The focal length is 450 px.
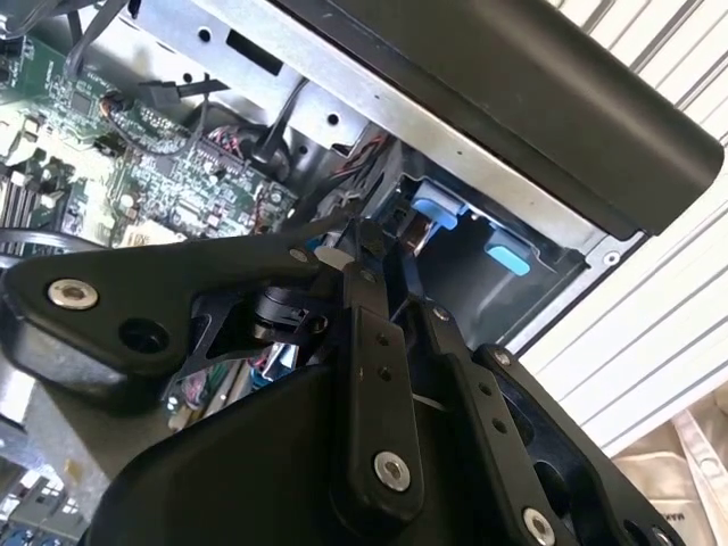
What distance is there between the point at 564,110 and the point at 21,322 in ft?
0.426

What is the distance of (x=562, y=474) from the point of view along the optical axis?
0.093 m

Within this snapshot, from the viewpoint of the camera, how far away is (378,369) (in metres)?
0.082

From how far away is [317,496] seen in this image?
6.3cm

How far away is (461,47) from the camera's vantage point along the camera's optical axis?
117 millimetres

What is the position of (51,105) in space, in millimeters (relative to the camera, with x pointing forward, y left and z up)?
(278, 194, 104)

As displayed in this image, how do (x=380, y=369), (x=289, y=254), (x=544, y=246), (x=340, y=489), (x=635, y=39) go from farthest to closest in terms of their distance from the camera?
(x=635, y=39) > (x=544, y=246) > (x=289, y=254) > (x=380, y=369) > (x=340, y=489)

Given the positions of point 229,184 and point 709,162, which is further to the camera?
point 229,184

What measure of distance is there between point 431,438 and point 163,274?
5.7 centimetres

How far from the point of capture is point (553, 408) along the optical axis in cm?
10.2

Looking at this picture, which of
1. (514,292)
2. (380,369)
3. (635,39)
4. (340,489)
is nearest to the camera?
(340,489)

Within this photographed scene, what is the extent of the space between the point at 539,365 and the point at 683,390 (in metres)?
0.130

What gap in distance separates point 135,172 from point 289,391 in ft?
0.894

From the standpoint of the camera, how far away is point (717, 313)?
34.4cm

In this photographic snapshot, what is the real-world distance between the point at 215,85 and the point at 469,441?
239mm

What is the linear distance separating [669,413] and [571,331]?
141mm

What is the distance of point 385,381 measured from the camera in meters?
0.081

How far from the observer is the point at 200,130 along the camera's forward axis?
0.900ft

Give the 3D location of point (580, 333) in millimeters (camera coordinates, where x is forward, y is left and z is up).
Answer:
(363, -177, -50)

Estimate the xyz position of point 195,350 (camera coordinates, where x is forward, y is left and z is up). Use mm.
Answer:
(89, 33, -16)

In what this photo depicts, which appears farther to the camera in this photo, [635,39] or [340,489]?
[635,39]

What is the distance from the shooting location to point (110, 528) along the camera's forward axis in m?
0.050

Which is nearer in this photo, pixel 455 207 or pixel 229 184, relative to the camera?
pixel 455 207
